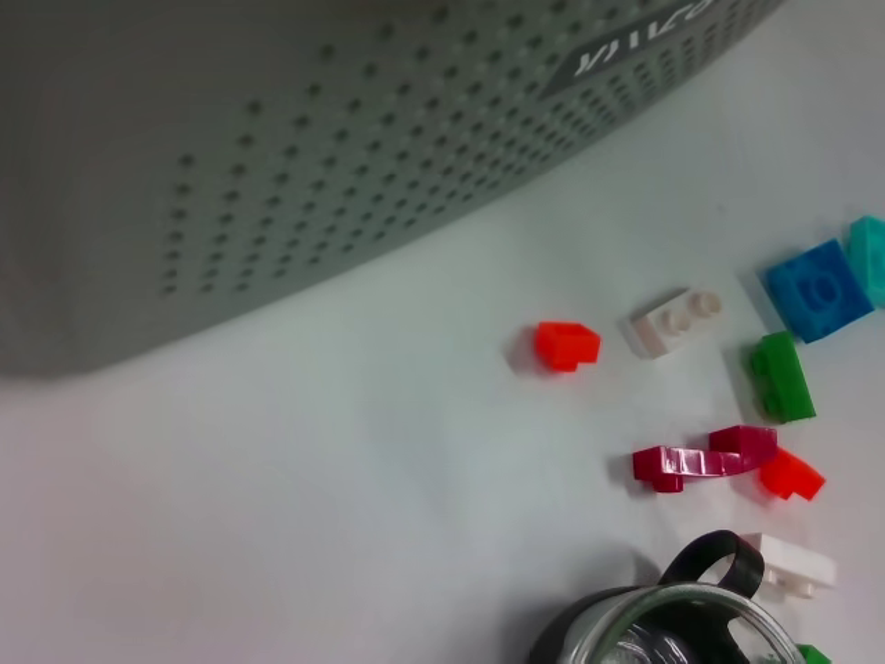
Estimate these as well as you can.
1. Which way do you tap the red block seen at (563,345), left or right in this view, to open the gap between it and the blue block seen at (819,296)? Return JSON.
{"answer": "left"}
2. If the blue block seen at (819,296) should be pushed away from the red block seen at (563,345), do the fingers go on its left or right side in the camera image? Return JSON.
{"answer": "left"}
